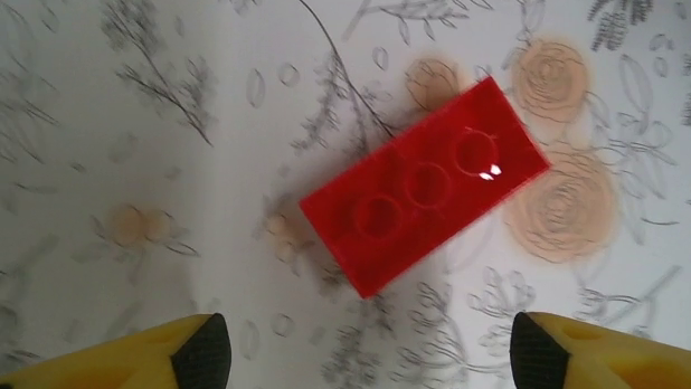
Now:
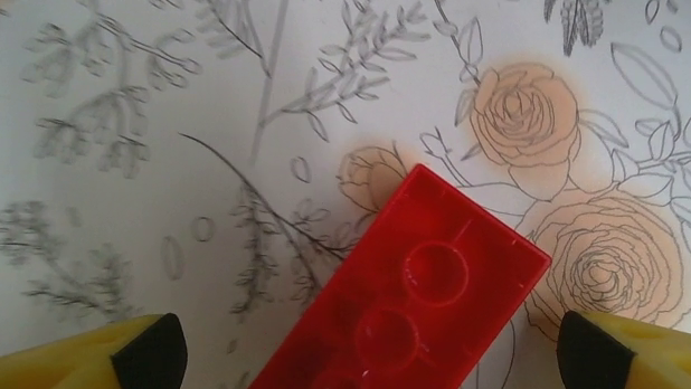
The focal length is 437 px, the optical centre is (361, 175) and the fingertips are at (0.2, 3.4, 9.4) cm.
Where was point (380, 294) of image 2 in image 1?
[430, 155]
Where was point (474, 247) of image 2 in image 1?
[505, 144]
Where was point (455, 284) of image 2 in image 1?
[482, 165]
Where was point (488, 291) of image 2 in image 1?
[504, 174]
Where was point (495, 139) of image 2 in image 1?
[526, 89]
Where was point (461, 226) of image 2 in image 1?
[501, 128]
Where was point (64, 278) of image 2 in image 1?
[156, 73]
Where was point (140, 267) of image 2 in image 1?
[225, 86]
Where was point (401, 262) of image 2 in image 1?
[453, 138]
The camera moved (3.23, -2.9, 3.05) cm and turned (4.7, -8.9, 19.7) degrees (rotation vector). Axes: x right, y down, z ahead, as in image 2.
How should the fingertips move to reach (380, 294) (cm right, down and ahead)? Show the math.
In image 1: (430, 155)
Lens distortion: small
Without the rotation = (430, 155) rotated by (-4.7, 8.9, -19.7) degrees = (495, 155)
Parallax in y = 155 - 294 = -139 px
Pixels from centre = 155 - 175 = -20 px
Depth = (focal length · move down - pixels from centre · move ahead) / parallax = (437 · (-2.9) - (-20) · 3.05) / (-139) = (-1267.3 - (-61)) / (-139) = -1206.3 / (-139) = 8.7 cm
Right of the camera = (x - centre x) · depth / focal length = (380 - 361) · 8.7 / 437 = 0.4 cm
Down from the camera = (y - centre y) · depth / focal length = (294 - 175) · 8.7 / 437 = 2.4 cm
From the fingertips = (right, down, depth) - fingertips = (0.4, 2.4, 8.7) - (0.2, 3.4, 9.4) = (0.2, -1.0, -0.7) cm
Would closing now pinch that exact spot? maybe
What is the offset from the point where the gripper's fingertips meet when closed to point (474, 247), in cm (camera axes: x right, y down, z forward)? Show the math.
In image 1: (505, 144)
Lens distortion: small
Without the rotation = (505, 144) rotated by (-4.7, 8.9, -19.7) degrees = (568, 117)
Parallax in y = 117 - 247 = -130 px
Pixels from centre = 117 - 175 = -58 px
Depth = (focal length · move down - pixels from centre · move ahead) / parallax = (437 · (-2.9) - (-58) · 3.05) / (-130) = (-1267.3 - (-176.9)) / (-130) = -1090.4 / (-130) = 8.4 cm
Right of the camera = (x - centre x) · depth / focal length = (474 - 361) · 8.4 / 437 = 2.2 cm
Down from the camera = (y - centre y) · depth / focal length = (247 - 175) · 8.4 / 437 = 1.4 cm
From the fingertips = (right, down, depth) - fingertips = (2.2, 1.4, 8.4) - (0.2, 3.4, 9.4) = (2.0, -2.0, -1.0) cm
Would closing now pinch that exact spot? no
